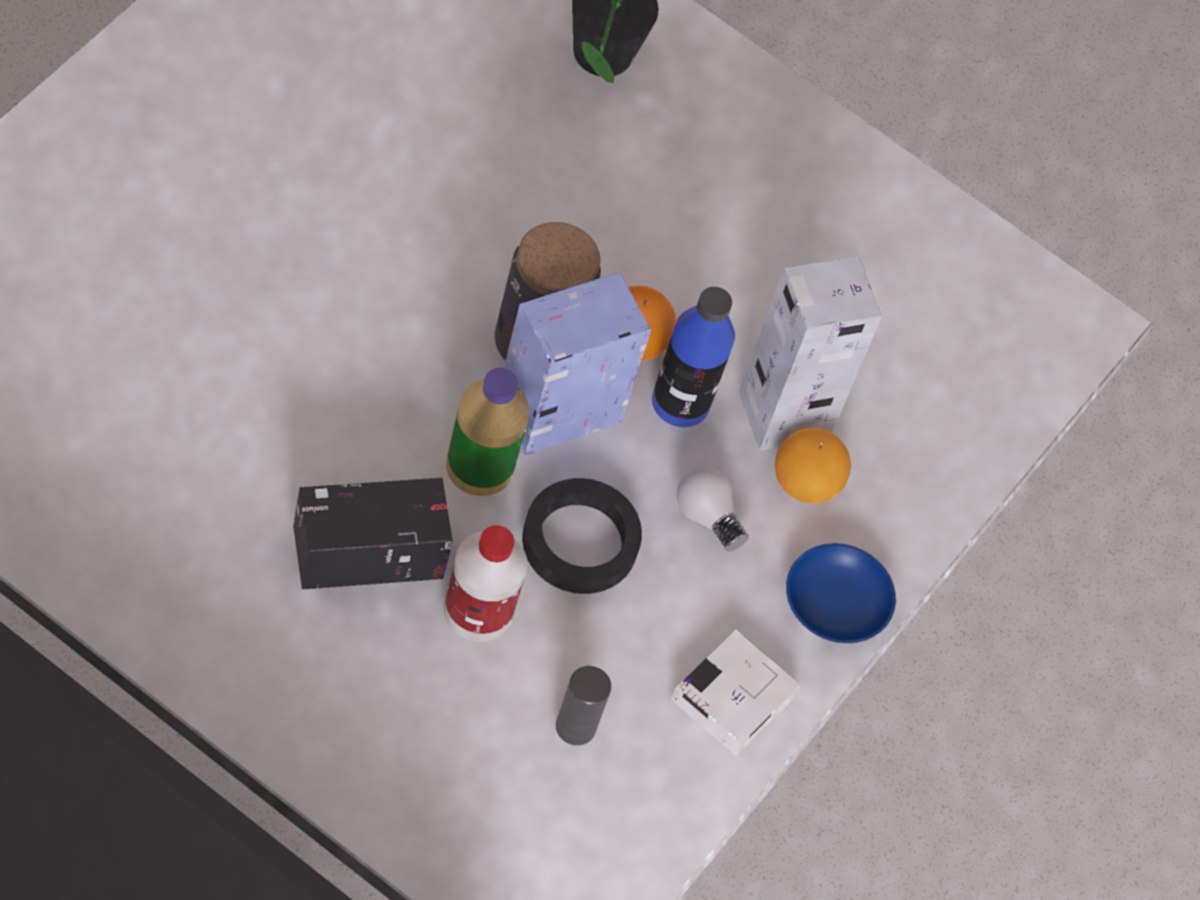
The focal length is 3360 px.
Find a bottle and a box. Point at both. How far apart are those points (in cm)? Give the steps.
Bottle: at (488, 434), depth ≈ 296.3 cm
Box: at (577, 359), depth ≈ 296.0 cm
Difference in the image plane ≈ 10.3 cm
Depth difference = 296.3 - 296.0 = 0.3 cm
Total distance = √(difference in the image plane² + depth difference²) = √(10.3² + 0.3²) = 10.3 cm
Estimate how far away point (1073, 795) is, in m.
4.011
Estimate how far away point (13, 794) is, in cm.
290.5
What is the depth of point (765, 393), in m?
3.078
